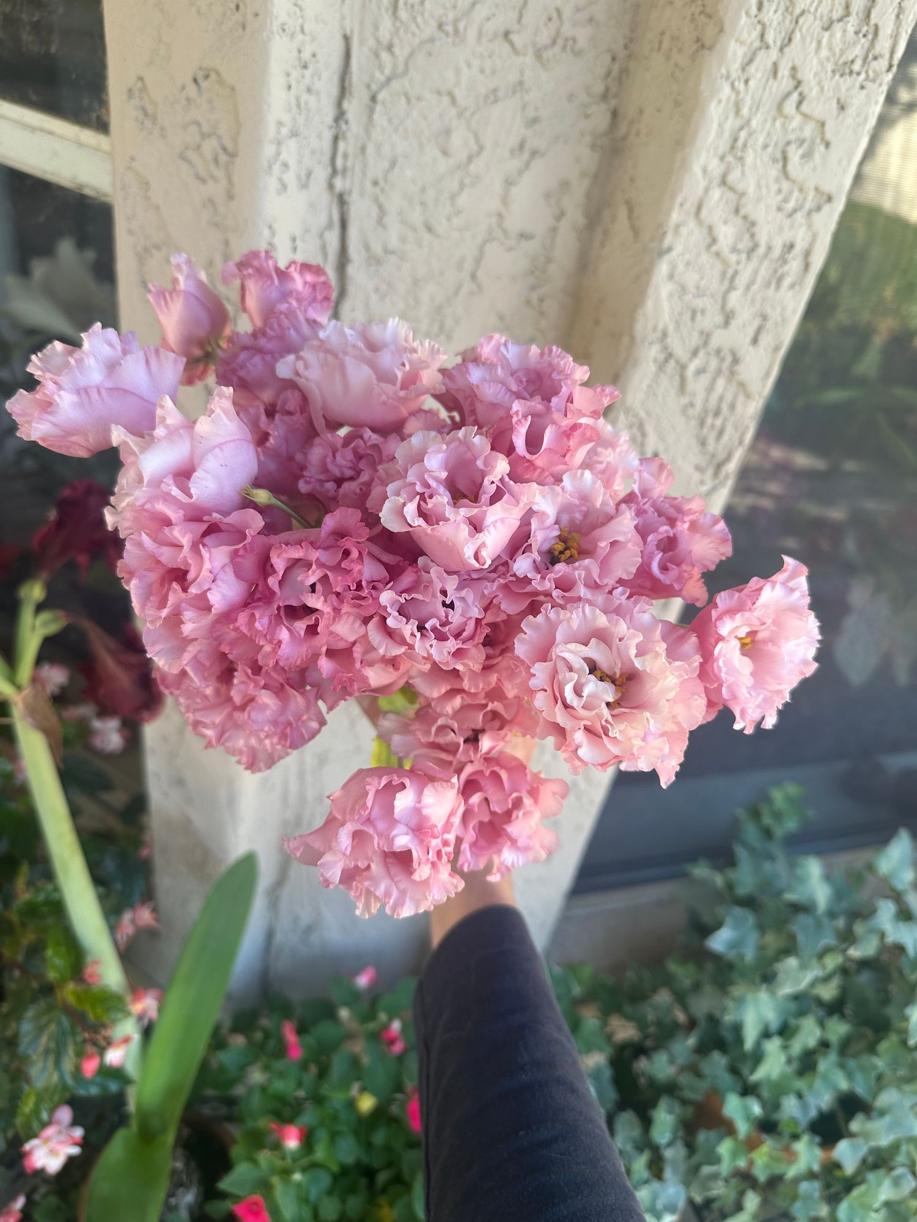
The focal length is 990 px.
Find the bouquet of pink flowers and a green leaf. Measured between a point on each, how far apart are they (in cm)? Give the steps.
Bouquet of pink flowers: at (406, 568), depth ≈ 35.6 cm
Green leaf: at (193, 1002), depth ≈ 69.5 cm
Difference across the image ≈ 33.5 cm
Depth difference = 69.5 - 35.6 = 33.9 cm
Total distance = √(difference across the image² + depth difference²) = √(33.5² + 33.9²) = 47.7 cm
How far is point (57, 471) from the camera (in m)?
0.831
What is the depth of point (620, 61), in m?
0.560
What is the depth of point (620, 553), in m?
0.360
